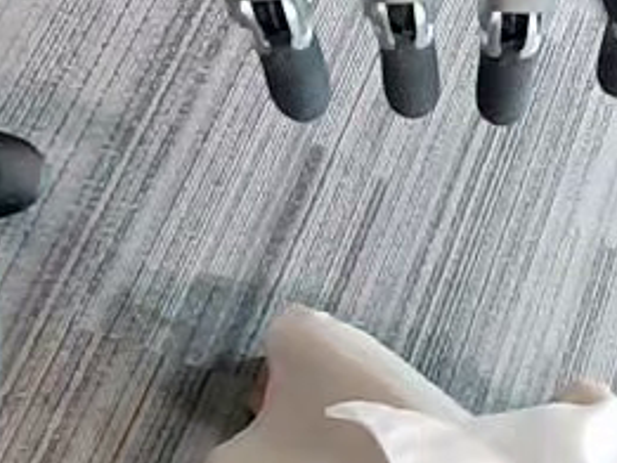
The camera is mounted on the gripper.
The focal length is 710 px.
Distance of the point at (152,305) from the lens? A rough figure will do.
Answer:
From where the picture was taken, the point at (152,305) is about 60 centimeters away.
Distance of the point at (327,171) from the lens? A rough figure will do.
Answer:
From where the picture was taken, the point at (327,171) is about 64 centimeters away.
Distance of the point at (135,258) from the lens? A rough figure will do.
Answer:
From where the picture was taken, the point at (135,258) is about 59 centimeters away.
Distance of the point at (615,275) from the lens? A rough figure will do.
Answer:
From where the picture was taken, the point at (615,275) is about 75 centimeters away.
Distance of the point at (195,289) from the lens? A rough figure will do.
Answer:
From where the picture was taken, the point at (195,289) is about 61 centimeters away.
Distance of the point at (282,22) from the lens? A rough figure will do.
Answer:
From where the picture was taken, the point at (282,22) is about 14 centimeters away.
